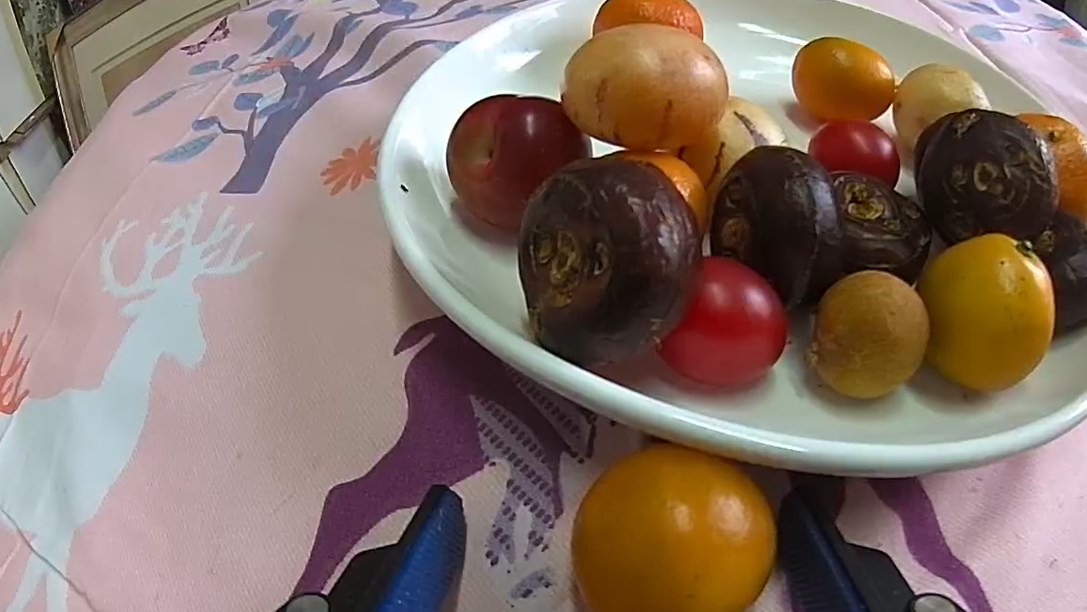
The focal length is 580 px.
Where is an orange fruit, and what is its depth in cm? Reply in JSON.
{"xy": [672, 540], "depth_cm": 8.8}
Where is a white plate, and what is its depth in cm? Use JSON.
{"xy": [927, 426], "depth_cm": 11.9}
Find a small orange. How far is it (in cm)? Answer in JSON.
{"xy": [640, 6], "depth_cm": 20.1}
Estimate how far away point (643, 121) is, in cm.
12.7
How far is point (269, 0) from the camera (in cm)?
41.9
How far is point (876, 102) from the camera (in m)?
0.187
